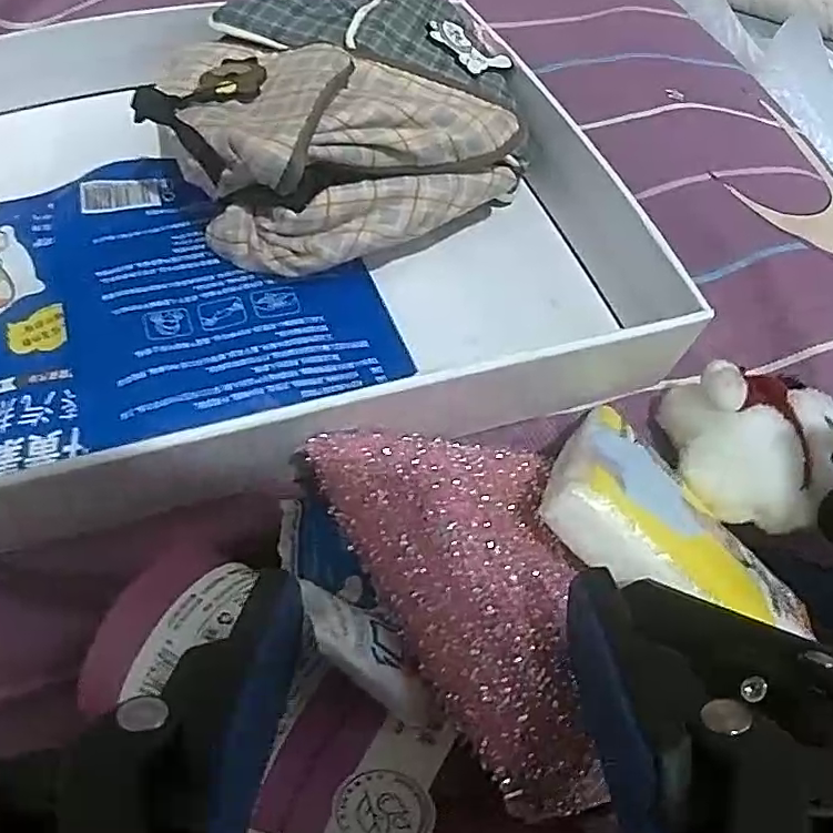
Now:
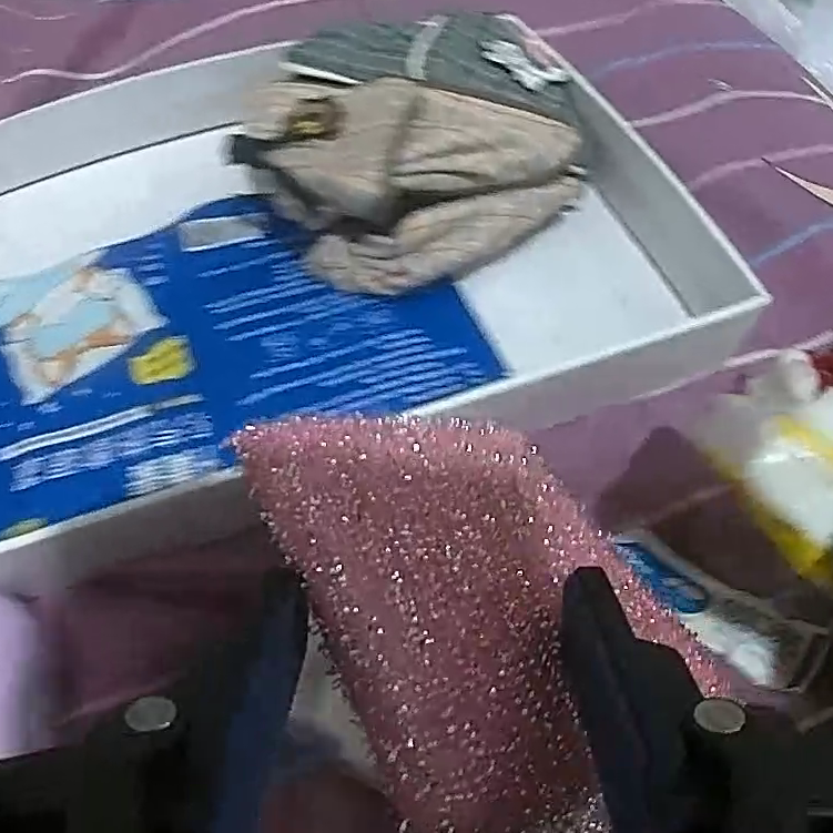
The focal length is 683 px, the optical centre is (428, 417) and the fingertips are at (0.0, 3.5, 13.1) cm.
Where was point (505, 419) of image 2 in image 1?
[408, 422]
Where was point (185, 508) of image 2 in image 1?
[42, 494]
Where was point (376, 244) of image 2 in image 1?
[283, 219]
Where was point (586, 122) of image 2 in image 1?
[526, 110]
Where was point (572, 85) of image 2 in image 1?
[517, 74]
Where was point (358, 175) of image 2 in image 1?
[271, 139]
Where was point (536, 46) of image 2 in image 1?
[483, 32]
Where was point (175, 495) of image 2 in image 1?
[33, 478]
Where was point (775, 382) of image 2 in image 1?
[701, 389]
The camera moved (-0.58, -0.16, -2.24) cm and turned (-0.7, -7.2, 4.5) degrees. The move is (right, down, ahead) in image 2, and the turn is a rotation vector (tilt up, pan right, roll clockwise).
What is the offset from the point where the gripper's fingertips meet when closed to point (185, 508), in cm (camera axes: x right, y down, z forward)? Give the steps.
In image 1: (42, 494)
Lens distortion: too large to triangulate
Estimated depth ≈ 16.1 cm
Right of the camera ≈ -6.0 cm
Down from the camera ≈ 2.3 cm
Offset = (right, down, depth) − fingertips = (-6.0, 2.3, 16.1) − (0.0, 3.5, 13.1) = (-6.0, -1.2, 3.0) cm
Between the fingers? no
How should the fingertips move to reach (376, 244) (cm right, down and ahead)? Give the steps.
In image 1: (283, 219)
Lens distortion: too large to triangulate
Estimated depth ≈ 21.4 cm
Right of the camera = (x − centre x) × depth / focal length = (376 − 428) × 21.4 / 683 = -1.6 cm
Down from the camera = (y − centre y) × depth / focal length = (244 − 417) × 21.4 / 683 = -5.4 cm
Offset = (right, down, depth) − fingertips = (-1.6, -5.4, 21.4) − (0.0, 3.5, 13.1) = (-1.6, -8.9, 8.3) cm
Between the fingers? no
